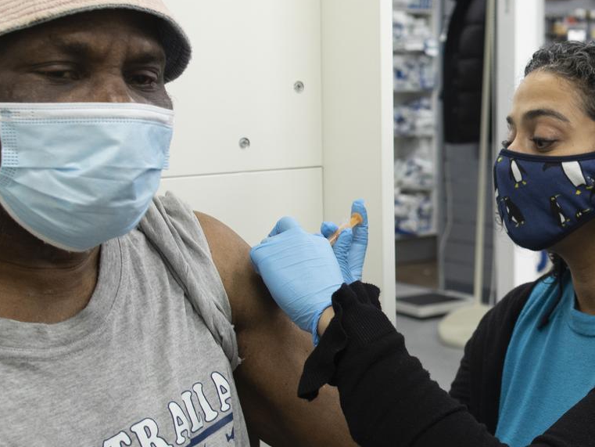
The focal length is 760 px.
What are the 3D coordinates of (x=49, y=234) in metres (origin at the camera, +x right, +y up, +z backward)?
(-0.33, -0.01, -0.99)

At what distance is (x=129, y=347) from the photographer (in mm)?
1093

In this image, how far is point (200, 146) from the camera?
1.64 meters

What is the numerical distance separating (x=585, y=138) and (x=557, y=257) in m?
0.32

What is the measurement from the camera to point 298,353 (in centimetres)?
138

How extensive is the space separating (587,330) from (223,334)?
2.35 feet

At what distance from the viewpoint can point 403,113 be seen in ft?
22.0

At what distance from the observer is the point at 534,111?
1.49 m

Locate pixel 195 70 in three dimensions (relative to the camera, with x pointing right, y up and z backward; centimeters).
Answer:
(-22, 33, -162)

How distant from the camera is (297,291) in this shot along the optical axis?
129 cm

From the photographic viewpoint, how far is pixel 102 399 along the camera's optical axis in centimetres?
103

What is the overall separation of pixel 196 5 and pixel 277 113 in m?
0.31

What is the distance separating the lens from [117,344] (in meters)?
1.08

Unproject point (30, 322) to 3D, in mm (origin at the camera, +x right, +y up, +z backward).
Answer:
(-371, -138, -1027)

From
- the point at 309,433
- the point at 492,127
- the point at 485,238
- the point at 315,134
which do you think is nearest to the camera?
the point at 309,433

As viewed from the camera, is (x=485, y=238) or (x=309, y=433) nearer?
(x=309, y=433)

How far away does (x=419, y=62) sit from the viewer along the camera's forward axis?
21.8 ft

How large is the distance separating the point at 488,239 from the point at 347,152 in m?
4.27

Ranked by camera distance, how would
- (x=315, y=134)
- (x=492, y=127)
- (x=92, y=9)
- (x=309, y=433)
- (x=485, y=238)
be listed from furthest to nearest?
(x=485, y=238) → (x=492, y=127) → (x=315, y=134) → (x=309, y=433) → (x=92, y=9)

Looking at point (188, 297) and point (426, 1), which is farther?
point (426, 1)

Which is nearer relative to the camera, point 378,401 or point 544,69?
point 378,401

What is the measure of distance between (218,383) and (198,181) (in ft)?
1.92

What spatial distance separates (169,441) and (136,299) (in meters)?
0.22
